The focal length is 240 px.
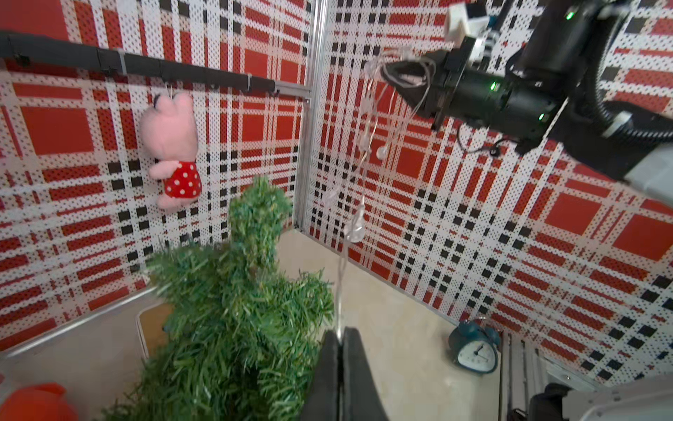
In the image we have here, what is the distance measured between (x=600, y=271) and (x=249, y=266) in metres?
0.699

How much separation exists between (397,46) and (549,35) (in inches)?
17.18

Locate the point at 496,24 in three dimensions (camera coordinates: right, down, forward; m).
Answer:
(0.204, -0.224, 0.308)

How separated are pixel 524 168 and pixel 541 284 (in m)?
0.265

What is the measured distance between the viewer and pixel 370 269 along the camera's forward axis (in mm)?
833

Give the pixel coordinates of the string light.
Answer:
(354, 225)

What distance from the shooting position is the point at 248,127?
650 millimetres

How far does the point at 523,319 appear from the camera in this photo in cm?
60.3

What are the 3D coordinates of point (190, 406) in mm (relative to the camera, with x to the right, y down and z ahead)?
(-119, 147, 187)

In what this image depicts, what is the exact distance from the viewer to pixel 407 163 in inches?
26.23

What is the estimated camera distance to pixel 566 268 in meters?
0.527

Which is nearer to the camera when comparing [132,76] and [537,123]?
[537,123]

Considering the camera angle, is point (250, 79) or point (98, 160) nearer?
point (98, 160)

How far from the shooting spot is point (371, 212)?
774mm

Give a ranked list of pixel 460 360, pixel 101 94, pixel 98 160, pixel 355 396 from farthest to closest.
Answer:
pixel 460 360, pixel 98 160, pixel 101 94, pixel 355 396

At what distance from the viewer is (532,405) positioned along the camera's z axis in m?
0.351

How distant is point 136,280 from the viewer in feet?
1.872

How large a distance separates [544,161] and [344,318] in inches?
21.83
